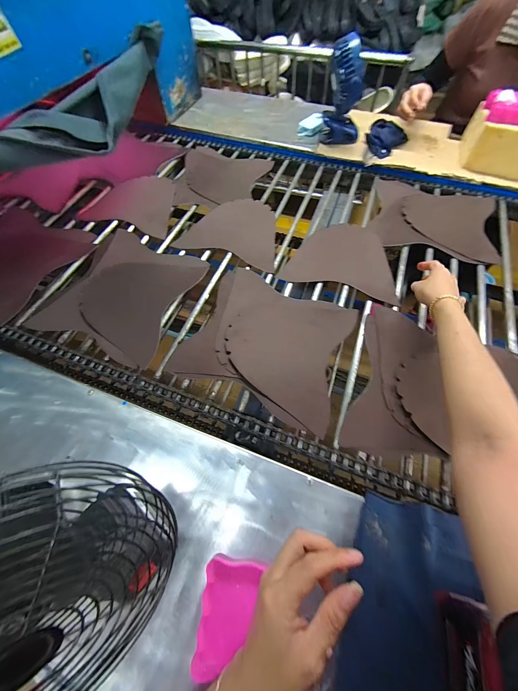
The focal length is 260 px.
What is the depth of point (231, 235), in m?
0.66
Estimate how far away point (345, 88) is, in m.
0.68
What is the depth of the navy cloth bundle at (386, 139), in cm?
80.1
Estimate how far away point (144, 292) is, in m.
0.57
